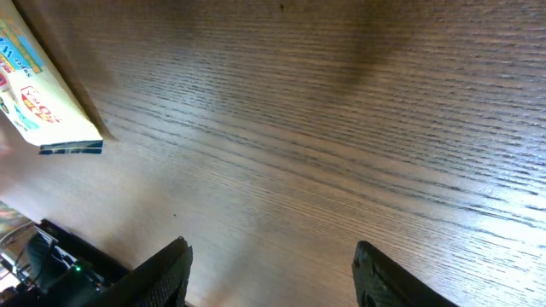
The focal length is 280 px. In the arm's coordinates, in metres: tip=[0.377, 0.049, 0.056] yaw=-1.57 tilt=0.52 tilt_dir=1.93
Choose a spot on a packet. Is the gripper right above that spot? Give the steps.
Packet: pixel (40, 107)
Spot straight below the gripper: (329, 158)
Gap right in the picture ≈ -0.252 m
Gap up in the picture ≈ -0.020 m, ignoring height (the point only appears above the landing spot because of the viewpoint)
Picture right, in the arm's axes = (cos(yaw), sin(yaw)) = (cos(-1.57), sin(-1.57)) = (0.001, -1.000)
Picture up, in the arm's axes = (-sin(yaw), cos(yaw)) = (1.000, 0.001)
Move = gap right × picture right + gap up × picture up = -0.252 × (0.001, -1.000) + (-0.020) × (1.000, 0.001) = (-0.020, 0.252) m
New position = tip + move = (0.377, 0.049) + (-0.020, 0.252) = (0.357, 0.301) m
Distance to move = √((-0.020)² + 0.252²) = 0.253 m
Lined up (within 0.02 m)? 0.253 ≥ 0.02, so no
